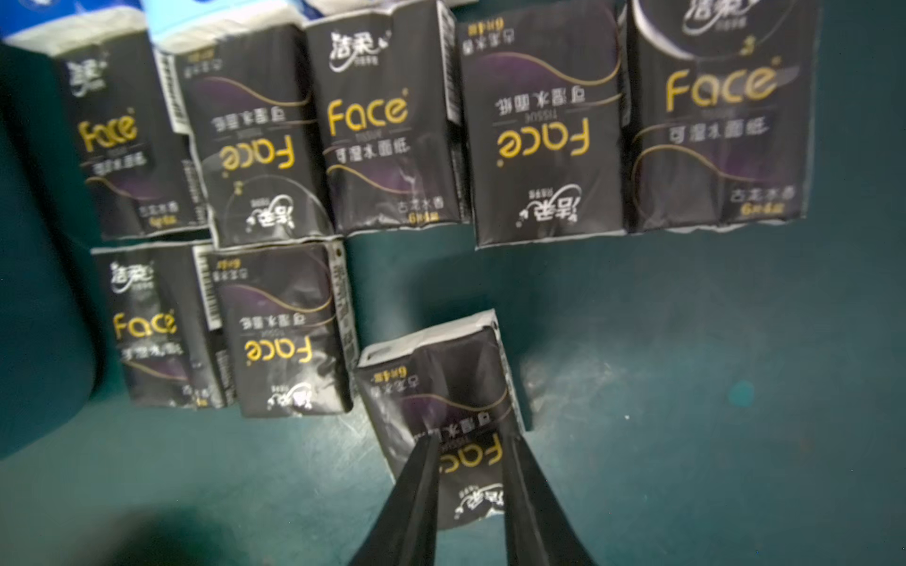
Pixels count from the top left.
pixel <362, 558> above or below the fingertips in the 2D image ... below
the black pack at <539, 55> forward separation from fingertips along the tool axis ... 0.045 m
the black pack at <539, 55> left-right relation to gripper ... right
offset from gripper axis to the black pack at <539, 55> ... right 0.023 m / up 0.100 m
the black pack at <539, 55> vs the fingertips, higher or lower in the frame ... higher
